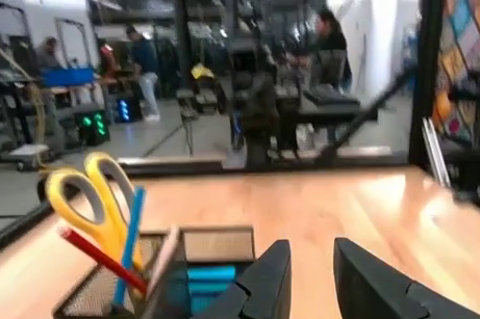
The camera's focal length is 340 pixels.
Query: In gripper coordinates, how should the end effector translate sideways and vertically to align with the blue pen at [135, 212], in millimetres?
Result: To line the gripper up with the blue pen at [135, 212] in its own frame, it should move 118 mm to the left and 47 mm down.
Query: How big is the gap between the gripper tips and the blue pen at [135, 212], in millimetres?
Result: approx 186 mm
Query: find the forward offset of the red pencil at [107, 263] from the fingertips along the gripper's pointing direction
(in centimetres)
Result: 9.3 cm forward.
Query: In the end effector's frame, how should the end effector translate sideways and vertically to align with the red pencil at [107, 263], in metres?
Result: Move 0.122 m to the left and 0.065 m down.
